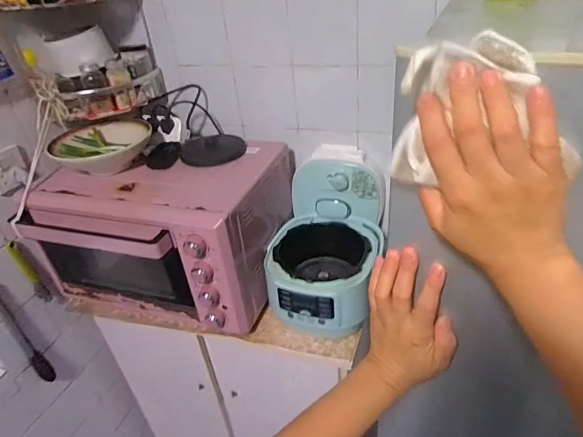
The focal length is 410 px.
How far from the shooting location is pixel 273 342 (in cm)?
93.1

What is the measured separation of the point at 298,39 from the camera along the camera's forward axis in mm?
901

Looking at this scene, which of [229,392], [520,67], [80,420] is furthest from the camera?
[80,420]

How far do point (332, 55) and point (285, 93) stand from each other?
14.7 cm

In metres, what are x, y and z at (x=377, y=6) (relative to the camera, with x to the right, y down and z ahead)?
(0.169, -0.419, 0.808)

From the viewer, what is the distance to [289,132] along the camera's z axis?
1025 mm

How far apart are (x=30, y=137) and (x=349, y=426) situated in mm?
922

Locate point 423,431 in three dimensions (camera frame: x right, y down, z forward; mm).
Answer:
(324, 523, 1003)

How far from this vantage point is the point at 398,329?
0.416 meters

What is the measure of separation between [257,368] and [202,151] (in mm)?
573

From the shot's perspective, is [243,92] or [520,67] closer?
[520,67]

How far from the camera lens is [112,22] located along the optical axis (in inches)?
37.31

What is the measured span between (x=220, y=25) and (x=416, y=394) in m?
1.003

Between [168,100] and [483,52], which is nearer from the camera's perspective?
[483,52]

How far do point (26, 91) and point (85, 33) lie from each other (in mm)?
181

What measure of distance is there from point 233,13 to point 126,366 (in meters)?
1.004

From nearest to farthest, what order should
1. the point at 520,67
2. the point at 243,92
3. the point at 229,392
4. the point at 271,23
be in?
the point at 520,67 < the point at 271,23 < the point at 243,92 < the point at 229,392

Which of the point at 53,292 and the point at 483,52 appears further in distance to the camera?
the point at 53,292

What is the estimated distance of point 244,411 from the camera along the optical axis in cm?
110.9

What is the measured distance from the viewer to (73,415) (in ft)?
3.914

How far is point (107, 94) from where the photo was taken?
3.137 ft

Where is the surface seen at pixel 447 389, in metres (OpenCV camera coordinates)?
(0.387, 0.423, 1.006)

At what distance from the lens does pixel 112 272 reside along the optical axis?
4.157ft
